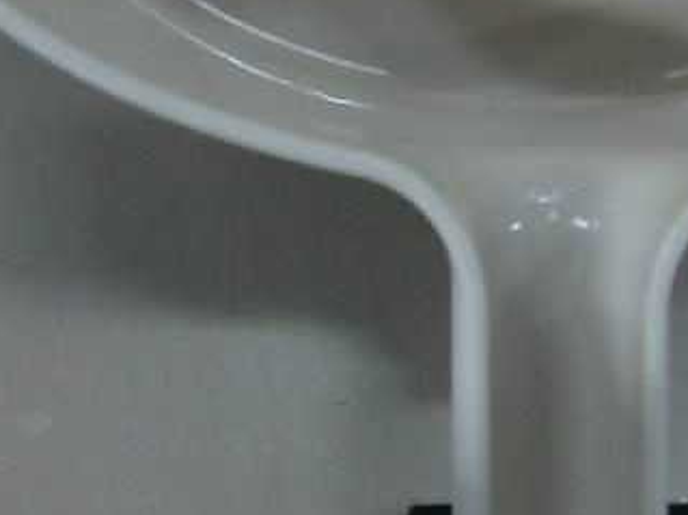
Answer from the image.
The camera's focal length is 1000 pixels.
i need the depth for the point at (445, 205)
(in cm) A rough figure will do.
I'd estimate 14cm.
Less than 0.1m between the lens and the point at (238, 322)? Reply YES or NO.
NO.
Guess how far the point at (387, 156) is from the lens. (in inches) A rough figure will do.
I'd estimate 6in.
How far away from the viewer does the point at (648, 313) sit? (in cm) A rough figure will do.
14cm or so.
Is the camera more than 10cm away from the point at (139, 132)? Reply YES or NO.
YES.
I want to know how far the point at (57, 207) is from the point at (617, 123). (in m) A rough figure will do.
About 0.11m.
